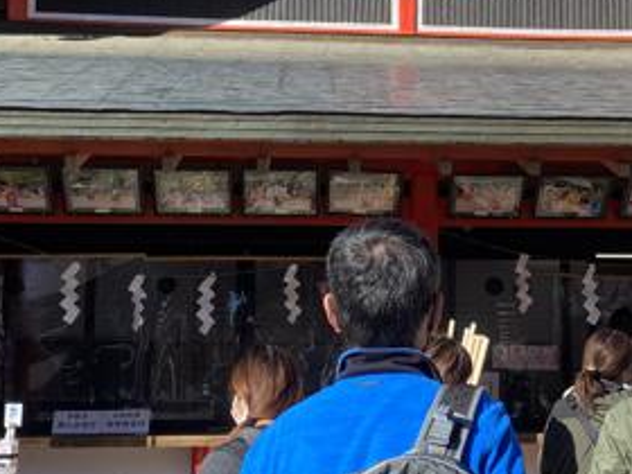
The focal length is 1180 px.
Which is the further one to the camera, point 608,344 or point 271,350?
point 608,344

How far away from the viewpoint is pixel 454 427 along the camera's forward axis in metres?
2.10

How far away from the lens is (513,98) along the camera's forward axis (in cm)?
677

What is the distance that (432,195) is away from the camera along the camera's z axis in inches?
288

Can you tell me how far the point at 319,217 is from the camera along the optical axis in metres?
7.57

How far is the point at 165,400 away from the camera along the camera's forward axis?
27.7ft

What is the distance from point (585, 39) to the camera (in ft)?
27.8

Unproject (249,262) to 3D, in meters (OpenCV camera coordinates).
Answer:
(-0.46, 0.18, 8.46)

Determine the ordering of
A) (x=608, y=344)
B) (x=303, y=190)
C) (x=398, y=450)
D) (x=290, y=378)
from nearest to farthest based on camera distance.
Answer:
1. (x=398, y=450)
2. (x=290, y=378)
3. (x=608, y=344)
4. (x=303, y=190)

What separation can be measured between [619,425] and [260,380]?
1235 millimetres

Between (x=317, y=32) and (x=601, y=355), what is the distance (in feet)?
14.1

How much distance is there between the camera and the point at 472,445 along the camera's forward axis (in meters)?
2.13

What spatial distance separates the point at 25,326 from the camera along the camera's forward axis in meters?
8.51

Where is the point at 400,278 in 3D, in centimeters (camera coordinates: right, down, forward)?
(17, 8, 228)

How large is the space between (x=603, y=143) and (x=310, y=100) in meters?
1.63

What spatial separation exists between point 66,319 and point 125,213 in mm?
1321

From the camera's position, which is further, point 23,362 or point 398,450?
point 23,362

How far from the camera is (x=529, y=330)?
28.1 feet

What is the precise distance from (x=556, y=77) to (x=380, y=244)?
544cm

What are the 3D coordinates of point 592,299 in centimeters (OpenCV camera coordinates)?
(202, 45, 850)

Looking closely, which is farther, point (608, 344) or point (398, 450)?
point (608, 344)

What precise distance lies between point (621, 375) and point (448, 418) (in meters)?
2.93

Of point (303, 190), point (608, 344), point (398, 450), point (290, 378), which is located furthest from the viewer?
point (303, 190)
